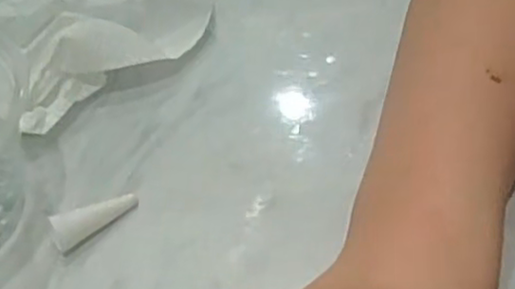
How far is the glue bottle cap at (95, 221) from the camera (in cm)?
27.6
